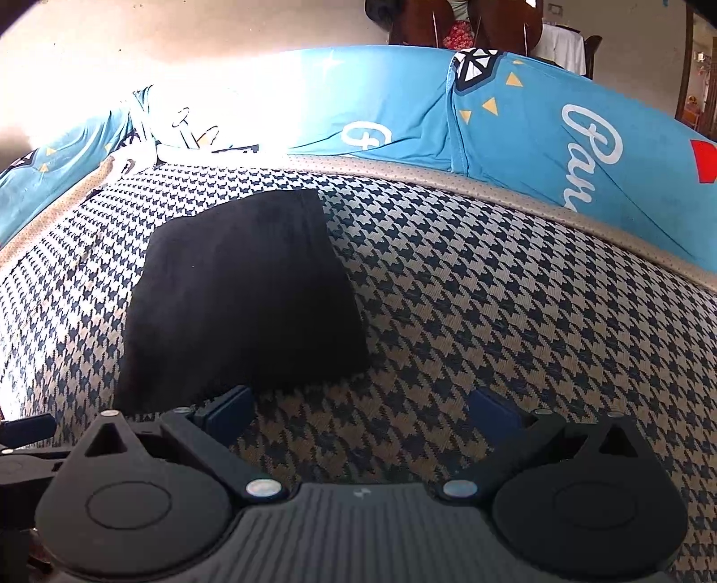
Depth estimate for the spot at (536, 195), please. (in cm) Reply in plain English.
Maybe 33.5 cm.
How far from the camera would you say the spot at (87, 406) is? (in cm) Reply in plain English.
Roughly 20.2 cm.
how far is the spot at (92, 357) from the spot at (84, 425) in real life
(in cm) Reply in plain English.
It's about 7.3 cm.
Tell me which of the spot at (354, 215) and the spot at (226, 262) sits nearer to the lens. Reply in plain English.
It looks like the spot at (226, 262) is nearer.
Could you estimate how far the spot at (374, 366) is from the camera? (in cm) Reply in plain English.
22.2 cm or so.
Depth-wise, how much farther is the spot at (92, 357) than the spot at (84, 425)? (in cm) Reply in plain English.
4.6 cm, approximately.
